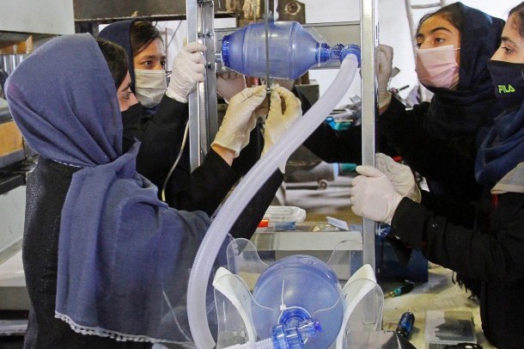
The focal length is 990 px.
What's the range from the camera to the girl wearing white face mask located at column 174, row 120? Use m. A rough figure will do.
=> ~2.35 meters.
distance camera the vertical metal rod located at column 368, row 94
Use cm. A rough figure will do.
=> ~205 centimeters.
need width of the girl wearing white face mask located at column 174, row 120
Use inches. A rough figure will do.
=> ~15 inches.
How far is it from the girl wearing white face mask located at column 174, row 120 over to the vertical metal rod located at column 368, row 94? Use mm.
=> ~522 millimeters.
